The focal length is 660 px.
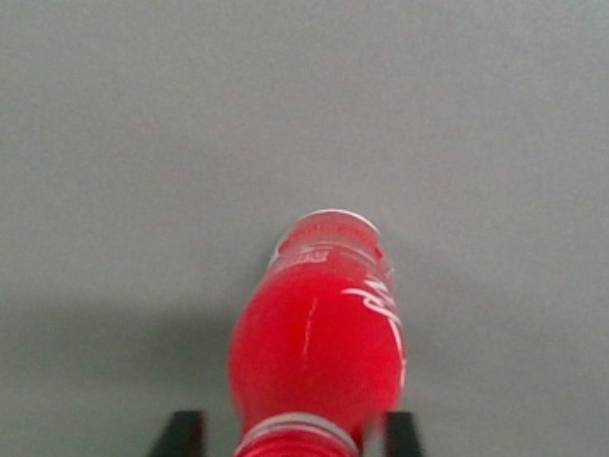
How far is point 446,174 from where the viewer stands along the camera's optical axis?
283 millimetres

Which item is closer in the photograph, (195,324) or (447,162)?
(447,162)

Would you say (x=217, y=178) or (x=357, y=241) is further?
(x=217, y=178)

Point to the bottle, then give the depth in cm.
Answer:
(318, 338), 15.0 cm

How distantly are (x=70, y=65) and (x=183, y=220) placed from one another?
82 mm

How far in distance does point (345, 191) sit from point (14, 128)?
0.15 m

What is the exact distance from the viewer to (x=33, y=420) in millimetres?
318

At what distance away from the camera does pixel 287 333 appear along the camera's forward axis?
5.99 inches

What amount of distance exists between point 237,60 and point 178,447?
0.603 feet

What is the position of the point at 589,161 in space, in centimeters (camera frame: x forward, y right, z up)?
(27.8, 12.3, 2.9)

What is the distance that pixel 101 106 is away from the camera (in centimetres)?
28.5

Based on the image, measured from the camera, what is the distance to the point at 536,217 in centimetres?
28.4

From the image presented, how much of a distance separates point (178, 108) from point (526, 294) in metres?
0.17

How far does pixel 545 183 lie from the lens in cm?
28.1

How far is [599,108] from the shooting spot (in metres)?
0.27

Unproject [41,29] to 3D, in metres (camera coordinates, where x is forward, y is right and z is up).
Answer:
(0.280, -0.111, 0.084)

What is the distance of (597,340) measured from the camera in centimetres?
29.5
